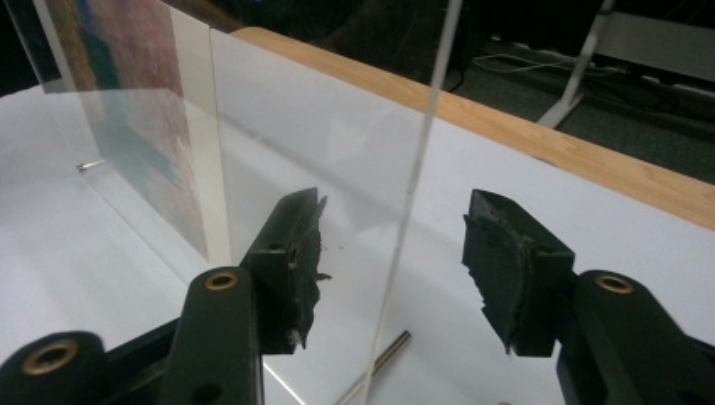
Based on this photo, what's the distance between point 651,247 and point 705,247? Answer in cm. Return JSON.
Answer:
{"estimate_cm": 4.0}
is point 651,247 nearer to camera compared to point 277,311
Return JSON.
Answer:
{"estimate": false}
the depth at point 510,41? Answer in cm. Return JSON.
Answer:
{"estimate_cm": 206.5}
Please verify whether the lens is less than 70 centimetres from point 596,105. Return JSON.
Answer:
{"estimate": false}
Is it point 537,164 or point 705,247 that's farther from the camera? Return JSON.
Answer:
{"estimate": "point 537,164"}
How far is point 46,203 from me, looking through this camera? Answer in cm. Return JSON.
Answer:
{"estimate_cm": 31.5}
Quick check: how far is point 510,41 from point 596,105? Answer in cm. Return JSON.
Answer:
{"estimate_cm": 67.7}
